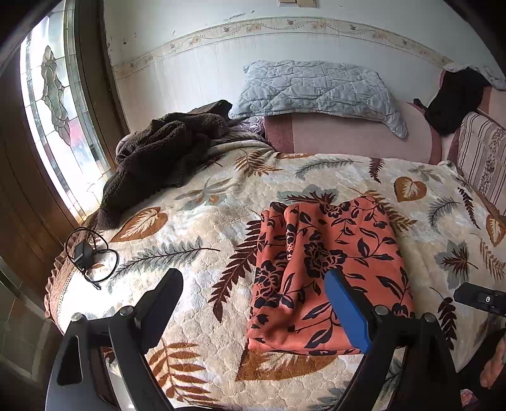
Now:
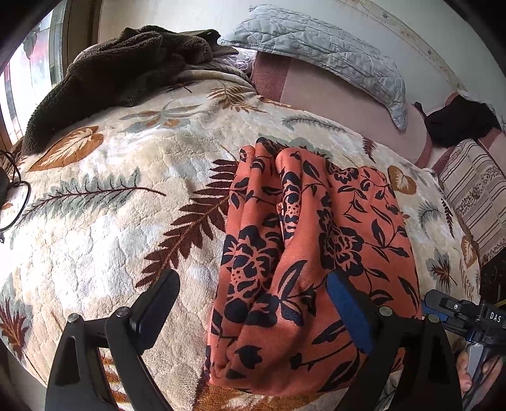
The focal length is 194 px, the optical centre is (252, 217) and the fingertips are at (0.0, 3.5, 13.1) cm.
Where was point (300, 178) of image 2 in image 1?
[296, 226]
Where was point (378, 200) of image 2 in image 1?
[366, 221]
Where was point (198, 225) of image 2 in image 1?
[242, 265]
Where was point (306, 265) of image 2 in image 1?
[294, 275]
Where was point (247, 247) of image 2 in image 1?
[264, 271]
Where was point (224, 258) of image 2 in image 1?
[255, 280]
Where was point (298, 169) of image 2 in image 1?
[295, 220]
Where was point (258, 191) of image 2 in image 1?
[271, 240]
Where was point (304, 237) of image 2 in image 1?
[294, 261]
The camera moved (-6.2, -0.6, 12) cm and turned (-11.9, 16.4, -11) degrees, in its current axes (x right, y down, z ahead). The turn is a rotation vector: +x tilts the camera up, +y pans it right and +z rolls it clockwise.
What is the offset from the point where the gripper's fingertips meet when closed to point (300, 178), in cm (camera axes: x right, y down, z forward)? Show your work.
Match in image 1: (296, 226)
Lens distortion: small
With the camera's turn undone = (296, 226) rotated by (11.9, -16.4, 11) degrees = (241, 189)
Shift in x = 241 − 300 = -59 px
Pixels from centre = 241 − 252 = -11 px
Depth = (focal length × move right − pixels from centre × move ahead) / shift = (194 × (-6.2) − (-11) × 12) / (-59) = (-1202.8 − (-132)) / (-59) = -1070.8 / (-59) = 18.1 cm
Right of the camera ≈ 4.7 cm
Down from the camera ≈ -3.7 cm
From the fingertips = (right, down, depth) − fingertips = (4.7, -3.7, 18.1) − (0.0, 3.5, 13.1) = (4.7, -7.2, 5.0) cm
Is that point where the fingertips would close? no
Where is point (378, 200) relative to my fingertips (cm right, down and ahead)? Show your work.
Match in image 1: (366, 221)
Lens distortion: noticeable, but triangulation still works here
With the camera's turn undone = (366, 221) rotated by (11.9, -16.4, 11) degrees = (302, 197)
Shift in x = 302 − 378 = -76 px
Pixels from centre = 302 − 252 = 50 px
Depth = (focal length × move right − pixels from centre × move ahead) / shift = (194 × (-6.2) − 50 × 12) / (-76) = (-1202.8 − 600) / (-76) = -1802.8 / (-76) = 23.7 cm
Right of the camera ≈ 18.2 cm
Down from the camera ≈ -2.4 cm
From the fingertips = (right, down, depth) − fingertips = (18.2, -2.4, 23.7) − (0.0, 3.5, 13.1) = (18.2, -5.9, 10.6) cm
Is that point where the fingertips would close? no
